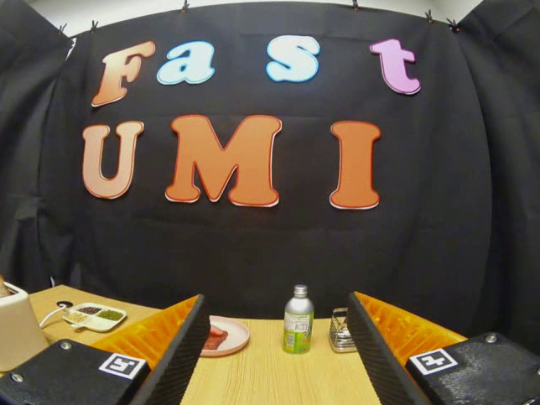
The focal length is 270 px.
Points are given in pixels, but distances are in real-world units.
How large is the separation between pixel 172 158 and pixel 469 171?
3.276ft

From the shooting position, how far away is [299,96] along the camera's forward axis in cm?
83.3

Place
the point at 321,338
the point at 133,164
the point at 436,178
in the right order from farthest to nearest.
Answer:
1. the point at 133,164
2. the point at 436,178
3. the point at 321,338

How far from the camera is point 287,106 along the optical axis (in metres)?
0.835

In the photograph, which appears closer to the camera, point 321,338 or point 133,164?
point 321,338

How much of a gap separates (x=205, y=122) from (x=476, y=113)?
0.955m

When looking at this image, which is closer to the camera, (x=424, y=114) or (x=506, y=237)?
(x=506, y=237)

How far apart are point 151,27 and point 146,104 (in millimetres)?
485

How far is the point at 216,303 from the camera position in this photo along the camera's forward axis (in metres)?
0.838

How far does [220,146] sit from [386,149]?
537 millimetres

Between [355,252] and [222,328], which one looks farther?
[355,252]

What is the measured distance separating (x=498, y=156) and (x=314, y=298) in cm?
82.0

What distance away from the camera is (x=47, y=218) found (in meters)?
0.920

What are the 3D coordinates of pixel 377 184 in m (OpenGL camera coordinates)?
(0.337, 0.063, -0.814)

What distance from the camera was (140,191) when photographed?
0.876 metres

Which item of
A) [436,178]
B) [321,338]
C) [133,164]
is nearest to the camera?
[321,338]

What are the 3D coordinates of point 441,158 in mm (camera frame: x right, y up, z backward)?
(579, 164, -790)

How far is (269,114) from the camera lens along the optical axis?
2.751ft

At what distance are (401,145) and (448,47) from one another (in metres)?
0.584

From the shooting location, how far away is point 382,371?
79 mm

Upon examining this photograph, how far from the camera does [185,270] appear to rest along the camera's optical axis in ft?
2.802

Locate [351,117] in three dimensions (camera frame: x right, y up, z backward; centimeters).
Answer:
(26.4, 31.1, -82.2)

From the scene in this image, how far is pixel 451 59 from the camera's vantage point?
0.764 meters
